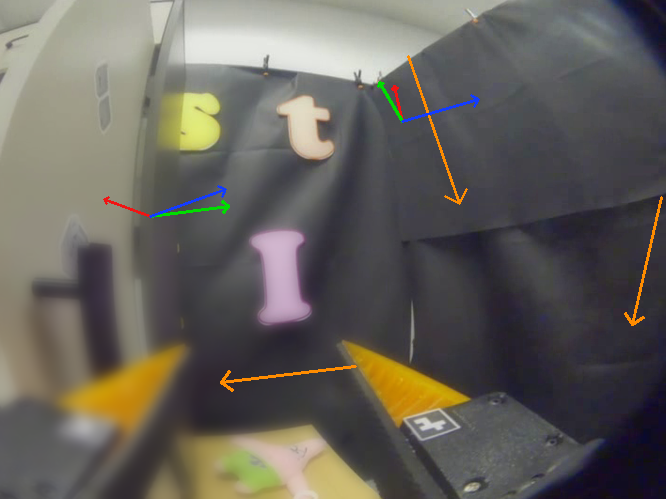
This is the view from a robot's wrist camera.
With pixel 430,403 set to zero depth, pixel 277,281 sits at 84 centimeters.
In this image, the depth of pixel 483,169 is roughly 79 centimeters.
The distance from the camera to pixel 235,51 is 98 centimeters.
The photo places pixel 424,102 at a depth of 91 centimeters.
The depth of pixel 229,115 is 93 centimeters.
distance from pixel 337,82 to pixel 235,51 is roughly 47 centimeters
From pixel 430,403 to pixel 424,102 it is 107 centimeters.
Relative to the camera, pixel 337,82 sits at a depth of 110 centimeters.
